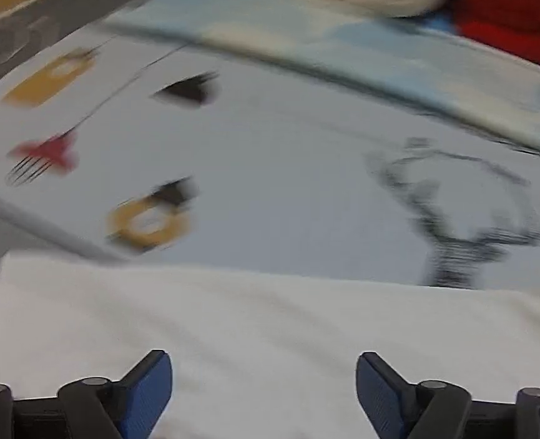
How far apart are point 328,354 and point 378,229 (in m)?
0.115

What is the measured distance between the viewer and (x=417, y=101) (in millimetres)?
481

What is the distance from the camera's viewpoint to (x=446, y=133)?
44.4cm

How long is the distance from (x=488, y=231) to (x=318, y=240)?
0.148 metres

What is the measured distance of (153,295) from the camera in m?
0.291

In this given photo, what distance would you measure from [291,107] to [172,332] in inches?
10.28

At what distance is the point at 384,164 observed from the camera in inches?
15.80

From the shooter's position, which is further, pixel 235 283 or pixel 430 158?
pixel 430 158

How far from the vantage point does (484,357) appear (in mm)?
278

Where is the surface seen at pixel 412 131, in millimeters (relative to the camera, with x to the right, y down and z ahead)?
(142, -89, 442)

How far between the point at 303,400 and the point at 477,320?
0.459 ft

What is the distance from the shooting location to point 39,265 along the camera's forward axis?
0.973 feet

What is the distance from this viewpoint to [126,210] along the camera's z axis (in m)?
0.338

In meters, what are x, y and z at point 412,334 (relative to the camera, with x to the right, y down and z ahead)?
(0.094, 0.074, 0.288)

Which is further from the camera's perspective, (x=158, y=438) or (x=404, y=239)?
(x=404, y=239)

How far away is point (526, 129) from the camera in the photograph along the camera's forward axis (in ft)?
1.515

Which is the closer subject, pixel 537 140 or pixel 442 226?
pixel 442 226

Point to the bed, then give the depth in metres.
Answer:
(281, 169), 0.384 metres
